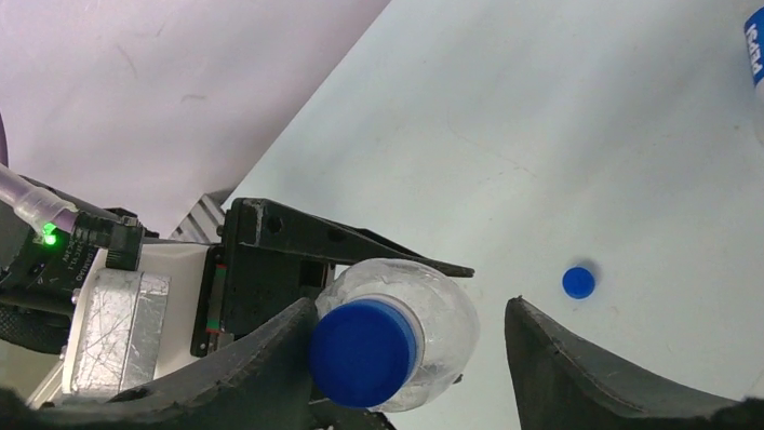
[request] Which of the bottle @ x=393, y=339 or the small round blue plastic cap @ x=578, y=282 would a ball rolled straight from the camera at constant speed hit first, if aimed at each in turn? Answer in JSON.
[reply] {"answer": "the bottle"}
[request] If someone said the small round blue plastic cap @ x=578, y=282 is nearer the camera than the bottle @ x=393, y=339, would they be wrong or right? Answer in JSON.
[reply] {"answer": "wrong"}
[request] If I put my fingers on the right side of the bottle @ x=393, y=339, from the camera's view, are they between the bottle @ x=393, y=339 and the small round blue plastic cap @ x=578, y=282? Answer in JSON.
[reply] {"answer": "yes"}
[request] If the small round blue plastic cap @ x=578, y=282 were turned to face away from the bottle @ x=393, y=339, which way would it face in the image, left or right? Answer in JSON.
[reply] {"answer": "right"}
